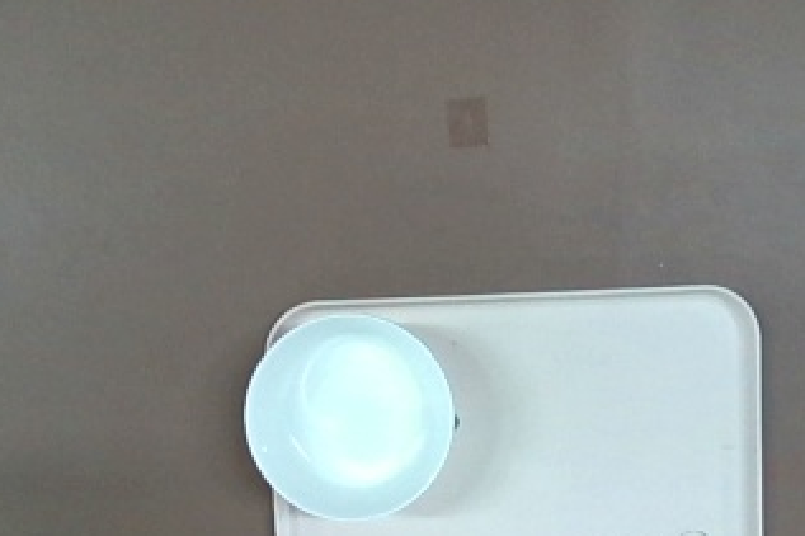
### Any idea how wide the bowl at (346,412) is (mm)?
122mm.

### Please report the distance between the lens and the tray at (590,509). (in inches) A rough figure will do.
24in.

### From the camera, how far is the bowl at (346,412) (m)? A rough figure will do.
0.60m.

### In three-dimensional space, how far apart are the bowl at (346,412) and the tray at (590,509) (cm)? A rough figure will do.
17cm.

